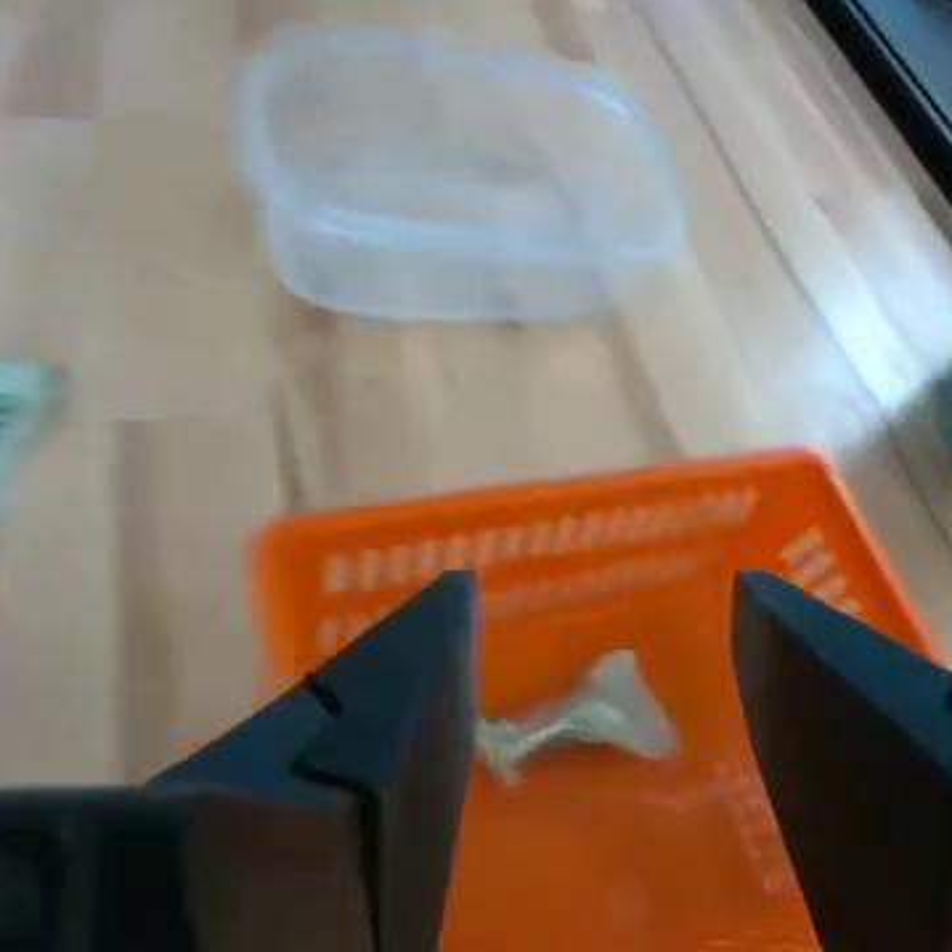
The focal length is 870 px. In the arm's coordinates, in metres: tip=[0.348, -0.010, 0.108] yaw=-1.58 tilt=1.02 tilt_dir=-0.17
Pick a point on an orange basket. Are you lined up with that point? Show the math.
Orange basket: at (621, 855)
Where the gripper would land, going straight down: (457, 848)
Offset right in the image ≈ 0.041 m
Offset up in the image ≈ 0.001 m
Image right, in the arm's axes = (cos(yaw), sin(yaw)) = (cos(-1.58), sin(-1.58)) = (-0.009, -1.000)
Image up, in the arm's axes = (-sin(yaw), cos(yaw)) = (1.000, -0.009)
Move = offset right × image right + offset up × image up = 0.041 × (-0.009, -1.000) + 0.001 × (1.000, -0.009) = (0.001, -0.041) m
New position = tip + move = (0.348, -0.010) + (0.001, -0.041) = (0.349, -0.051) m
Length of the move = √(0.001² + (-0.041)²) = 0.041 m
Lined up (within 0.02 m)? 0.041 ≥ 0.02, so no
